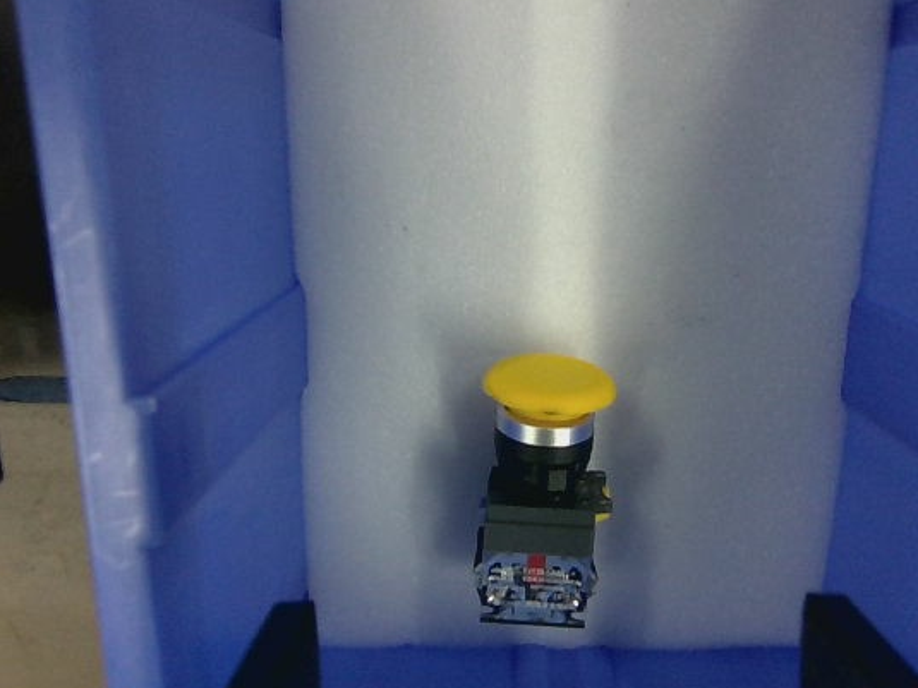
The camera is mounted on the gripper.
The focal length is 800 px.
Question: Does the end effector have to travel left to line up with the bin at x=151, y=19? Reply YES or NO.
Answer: YES

